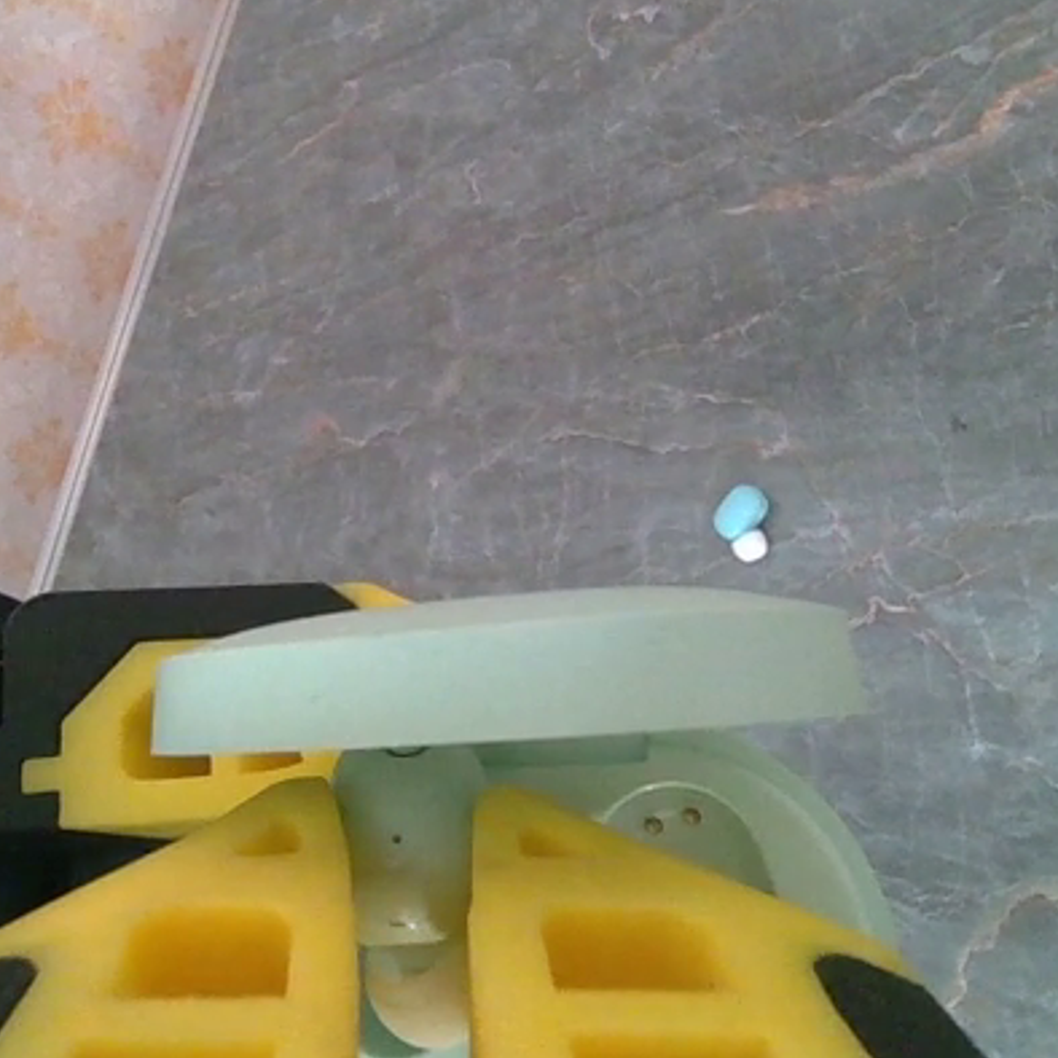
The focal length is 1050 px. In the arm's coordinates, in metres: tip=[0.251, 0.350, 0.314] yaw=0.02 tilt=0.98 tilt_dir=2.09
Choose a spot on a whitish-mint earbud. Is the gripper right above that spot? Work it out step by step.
Whitish-mint earbud: at (414, 882)
Where the gripper would land: (423, 842)
Offset right in the picture ~ 0.003 m
Offset up in the picture ~ -0.003 m
Picture right, in the arm's axes = (cos(yaw), sin(yaw)) = (cos(0.02), sin(0.02)) = (1.000, 0.020)
Picture up, in the arm's axes = (-sin(yaw), cos(yaw)) = (-0.020, 1.000)
Move = offset right * picture right + offset up * picture up = 0.003 * (1.000, 0.020) + (-0.003) * (-0.020, 1.000) = (0.003, -0.003) m
Goal = tip + move = (0.251, 0.350) + (0.003, -0.003) = (0.254, 0.347) m
Length of the move = sqrt(0.003**2 + (-0.003)**2) = 0.004 m
Lined up (within 0.02 m)? 0.004 < 0.02, so yes
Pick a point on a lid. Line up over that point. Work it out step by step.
Lid: at (503, 667)
Where the gripper would land: (423, 842)
Offset right in the picture ~ 0.023 m
Offset up in the picture ~ 0.011 m
Picture right, in the arm's axes = (cos(yaw), sin(yaw)) = (cos(0.02), sin(0.02)) = (1.000, 0.020)
Picture up, in the arm's axes = (-sin(yaw), cos(yaw)) = (-0.020, 1.000)
Move = offset right * picture right + offset up * picture up = 0.023 * (1.000, 0.020) + 0.011 * (-0.020, 1.000) = (0.023, 0.011) m
Goal = tip + move = (0.251, 0.350) + (0.023, 0.011) = (0.274, 0.361) m
Length of the move = sqrt(0.023**2 + 0.011**2) = 0.025 m
Lined up before the move (within 0.02 m)? 0.025 >= 0.02, so no
